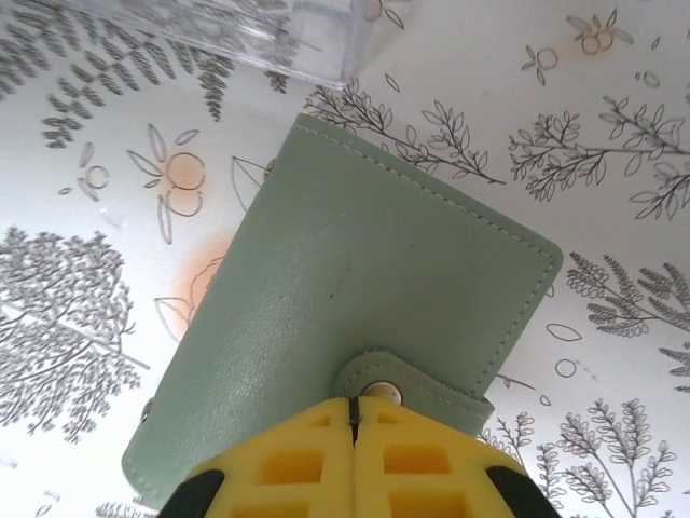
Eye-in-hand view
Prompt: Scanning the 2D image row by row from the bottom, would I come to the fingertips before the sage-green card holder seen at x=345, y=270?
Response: Yes.

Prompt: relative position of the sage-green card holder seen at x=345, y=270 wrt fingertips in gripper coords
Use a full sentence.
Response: Relative to the gripper's fingertips, the sage-green card holder seen at x=345, y=270 is positioned 0.2 cm left, 2.6 cm up and 2.2 cm forward.

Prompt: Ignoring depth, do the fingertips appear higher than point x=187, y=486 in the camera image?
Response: Yes.

